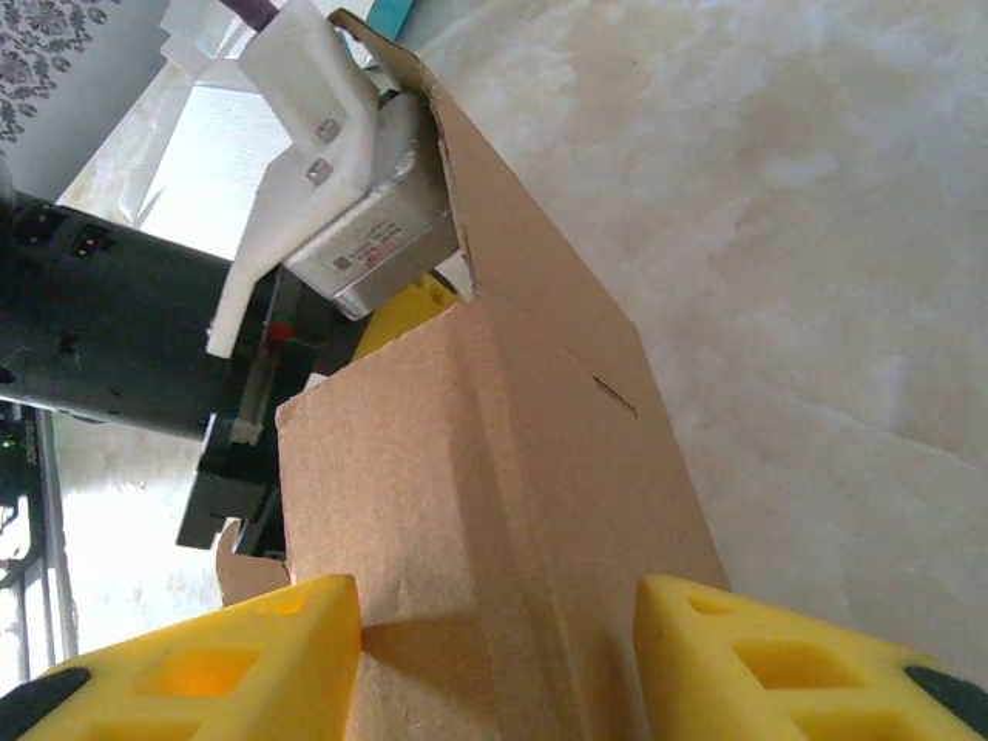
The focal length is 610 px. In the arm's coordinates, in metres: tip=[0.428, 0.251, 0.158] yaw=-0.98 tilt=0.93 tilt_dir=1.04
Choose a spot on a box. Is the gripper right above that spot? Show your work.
Box: pixel (488, 470)
Going straight down, the gripper lands at: (498, 606)
Gap right in the picture ≈ 0.005 m
Gap up in the picture ≈ 0.018 m
Picture right, in the arm's axes = (cos(yaw), sin(yaw)) = (cos(-0.98), sin(-0.98)) = (0.557, -0.830)
Picture up, in the arm's axes = (-sin(yaw), cos(yaw)) = (0.830, 0.557)
Move = gap right * picture right + gap up * picture up = 0.005 * (0.557, -0.830) + 0.018 * (0.830, 0.557) = (0.018, 0.006) m
Target = tip + move = (0.428, 0.251) + (0.018, 0.006) = (0.446, 0.257) m
Distance to move = sqrt(0.018^2 + 0.006^2) = 0.019 m
Lined up (within 0.02 m)? 0.019 < 0.02, so yes
